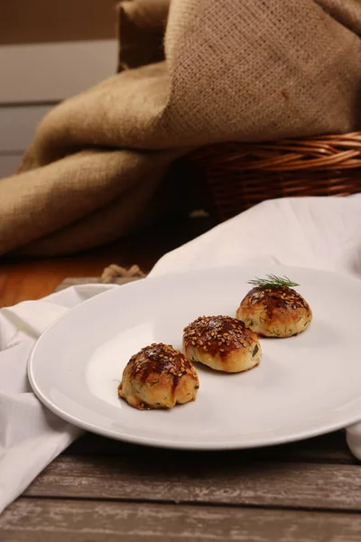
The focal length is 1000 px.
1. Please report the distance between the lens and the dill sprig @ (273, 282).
~0.898m
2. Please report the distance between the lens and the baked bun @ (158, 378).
~0.709m
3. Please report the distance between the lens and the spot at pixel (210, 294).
~0.913m
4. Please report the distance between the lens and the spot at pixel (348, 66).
~1.094m
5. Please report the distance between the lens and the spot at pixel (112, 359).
~0.795m
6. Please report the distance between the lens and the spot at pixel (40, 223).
~1.194m
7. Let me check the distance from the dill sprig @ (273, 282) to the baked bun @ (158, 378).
~0.224m
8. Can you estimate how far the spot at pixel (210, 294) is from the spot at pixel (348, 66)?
~0.341m
